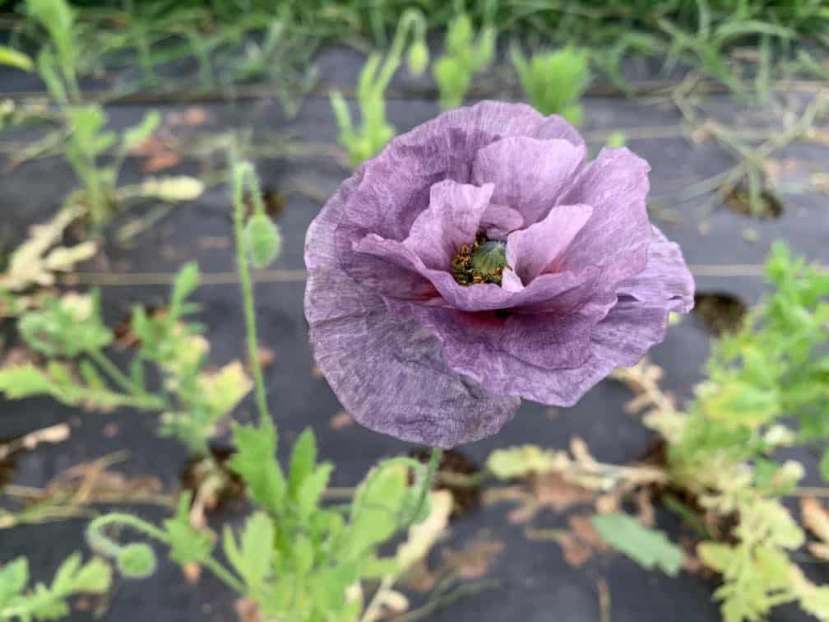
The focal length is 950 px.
Planning a pinch grasp on the purple poppy flower at column 484, row 275: how wide is it? Reply in plain English.
=> Best guess: 7.8 cm.
I'd like to know the width of the flower center at column 480, row 262. Reply in plain English.
=> Around 1.4 cm across.
What gripper opening do I need for the green flower stem at column 245, row 281? Reply in plain English.
=> My estimate is 0.3 cm.
nearer the camera? the serrated green leaf at column 260, row 464 or the purple poppy flower at column 484, row 275
Reply in plain English.
=> The closer one is the purple poppy flower.
What's the camera depth reading for the green flower stem at column 245, row 281? Reply in plain English.
=> About 26.6 cm from the camera.
What's the z-distance of the flower center at column 480, row 262 from the camera? Reply in plain English.
=> About 21.6 cm from the camera.
